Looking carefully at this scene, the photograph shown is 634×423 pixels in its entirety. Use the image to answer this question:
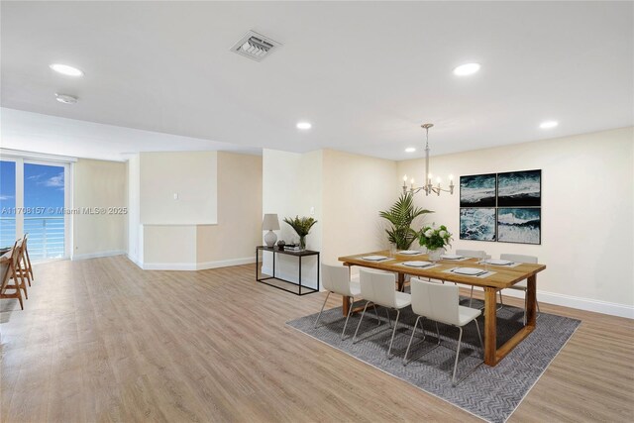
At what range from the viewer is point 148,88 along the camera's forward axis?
2.54m

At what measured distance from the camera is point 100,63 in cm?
212

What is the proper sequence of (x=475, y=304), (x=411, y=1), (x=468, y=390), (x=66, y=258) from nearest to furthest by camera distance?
(x=411, y=1) < (x=468, y=390) < (x=475, y=304) < (x=66, y=258)

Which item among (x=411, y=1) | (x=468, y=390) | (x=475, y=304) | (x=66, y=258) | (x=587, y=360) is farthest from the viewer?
(x=66, y=258)

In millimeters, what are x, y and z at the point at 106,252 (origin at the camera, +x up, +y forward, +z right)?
(-1143, 8258, -5925)

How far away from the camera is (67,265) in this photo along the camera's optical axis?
273 inches

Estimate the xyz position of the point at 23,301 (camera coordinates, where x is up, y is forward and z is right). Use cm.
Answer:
(-132, 431, -431)

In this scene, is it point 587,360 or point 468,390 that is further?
point 587,360

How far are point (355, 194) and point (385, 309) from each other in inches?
86.8

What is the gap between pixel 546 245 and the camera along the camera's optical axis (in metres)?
4.39

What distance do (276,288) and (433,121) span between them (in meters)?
3.58

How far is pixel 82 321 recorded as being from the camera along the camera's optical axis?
3580 millimetres

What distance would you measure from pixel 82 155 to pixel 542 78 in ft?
29.8

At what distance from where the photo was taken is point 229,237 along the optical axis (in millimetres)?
7133

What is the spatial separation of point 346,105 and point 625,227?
3997 millimetres

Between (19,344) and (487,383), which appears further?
(19,344)

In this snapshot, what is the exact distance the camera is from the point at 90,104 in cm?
292

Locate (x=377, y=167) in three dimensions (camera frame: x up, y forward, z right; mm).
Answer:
(879, 5918, 1229)

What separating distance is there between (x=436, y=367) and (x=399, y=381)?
1.44ft

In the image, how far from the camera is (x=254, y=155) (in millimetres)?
7480

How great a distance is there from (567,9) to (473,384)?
2.55 meters

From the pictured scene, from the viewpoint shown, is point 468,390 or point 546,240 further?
point 546,240

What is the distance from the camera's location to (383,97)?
9.09 ft
